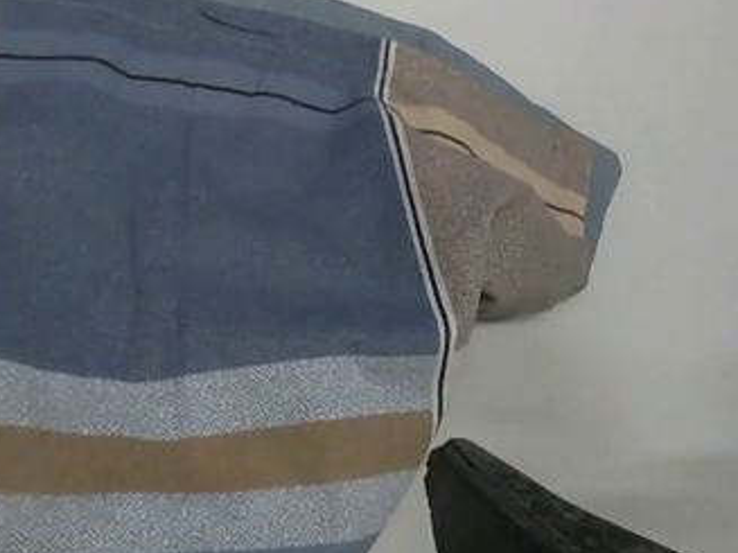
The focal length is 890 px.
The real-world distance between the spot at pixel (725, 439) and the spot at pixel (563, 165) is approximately 0.192m.
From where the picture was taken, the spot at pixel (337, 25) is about 0.500m away.
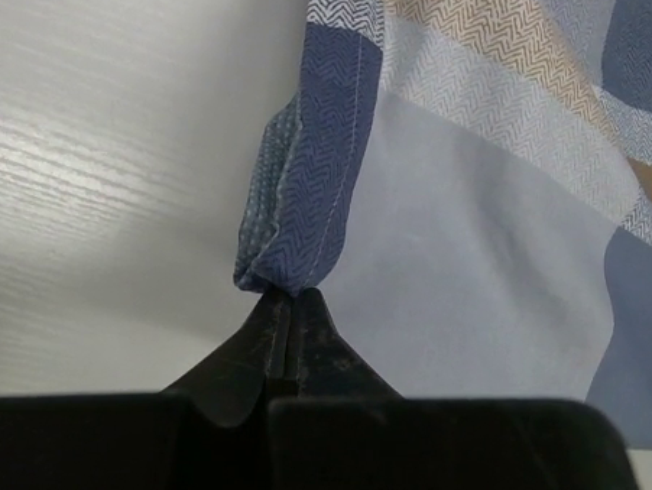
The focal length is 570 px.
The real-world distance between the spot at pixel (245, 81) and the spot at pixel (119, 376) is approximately 0.123m.
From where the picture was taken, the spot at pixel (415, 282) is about 0.243m away.
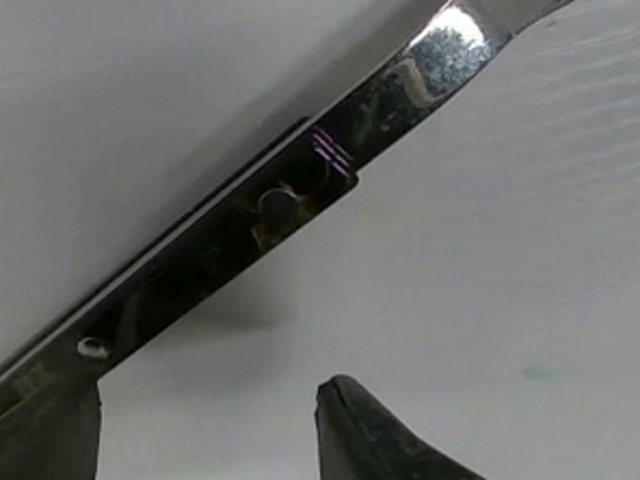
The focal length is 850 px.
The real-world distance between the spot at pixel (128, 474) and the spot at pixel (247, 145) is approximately 0.090m.
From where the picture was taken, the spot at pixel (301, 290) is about 0.156m away.
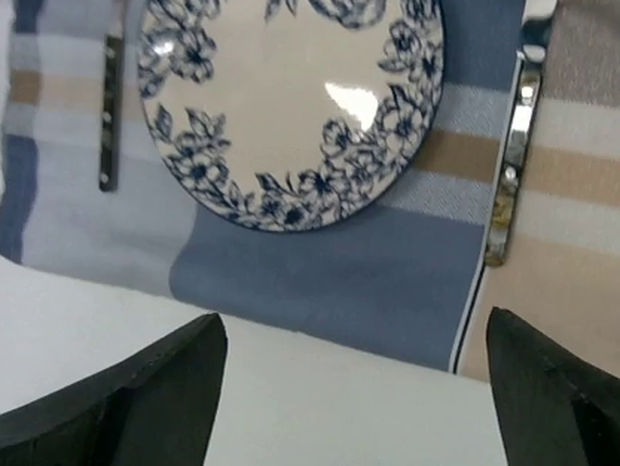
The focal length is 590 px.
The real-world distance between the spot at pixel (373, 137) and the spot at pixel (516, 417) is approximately 0.268m.
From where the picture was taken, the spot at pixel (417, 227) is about 0.364m away.
